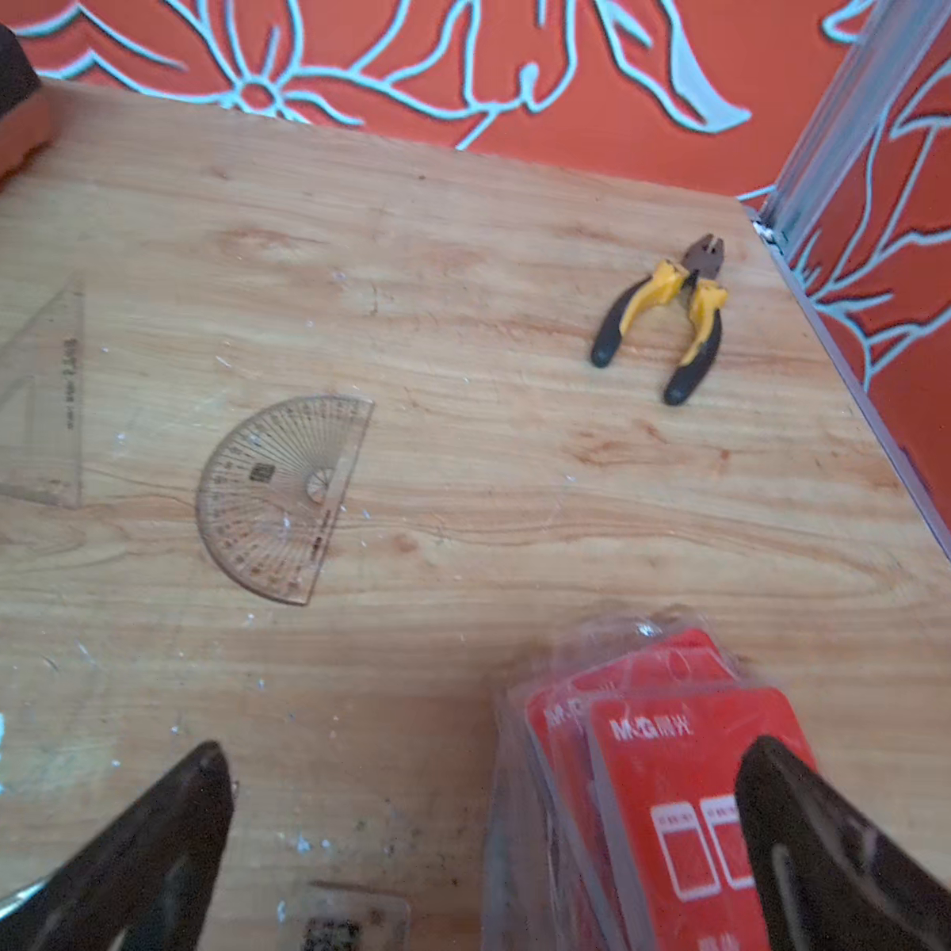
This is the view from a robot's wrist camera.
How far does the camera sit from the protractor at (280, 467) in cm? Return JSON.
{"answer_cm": 22.4}
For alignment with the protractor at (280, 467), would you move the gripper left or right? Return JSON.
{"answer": "left"}
